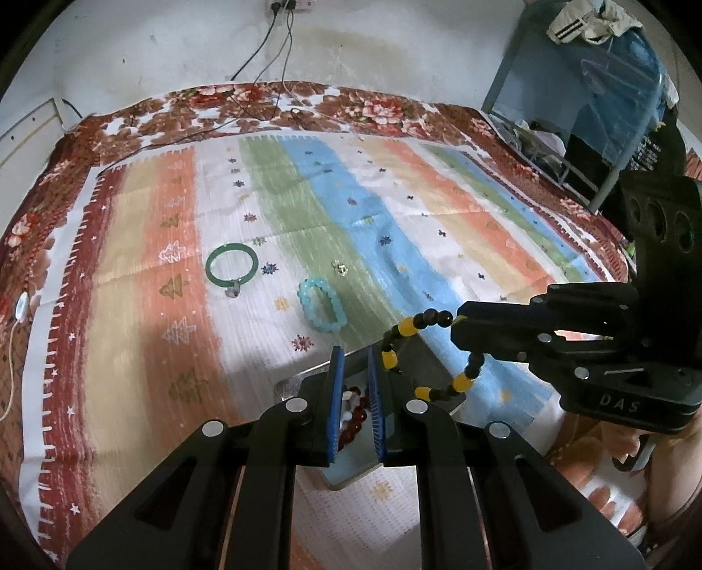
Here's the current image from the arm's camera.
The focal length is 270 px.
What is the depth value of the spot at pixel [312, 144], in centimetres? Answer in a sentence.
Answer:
The spot at pixel [312, 144] has a depth from the camera of 63.0 centimetres.
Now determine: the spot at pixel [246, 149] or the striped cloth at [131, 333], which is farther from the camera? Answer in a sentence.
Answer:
When the spot at pixel [246, 149] and the striped cloth at [131, 333] are compared by camera distance, the farther is the spot at pixel [246, 149].
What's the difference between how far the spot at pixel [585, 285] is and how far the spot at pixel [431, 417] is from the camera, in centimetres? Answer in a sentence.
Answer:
Relative to the spot at pixel [431, 417], the spot at pixel [585, 285] is further back by 5.8 centimetres.
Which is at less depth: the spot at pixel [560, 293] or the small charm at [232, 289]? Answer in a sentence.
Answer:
Looking at the spot at pixel [560, 293] and the small charm at [232, 289], what sits nearer the lens is the spot at pixel [560, 293].
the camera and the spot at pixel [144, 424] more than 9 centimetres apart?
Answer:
Yes
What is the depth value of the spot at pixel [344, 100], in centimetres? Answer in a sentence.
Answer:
The spot at pixel [344, 100] is at a depth of 84.5 centimetres.
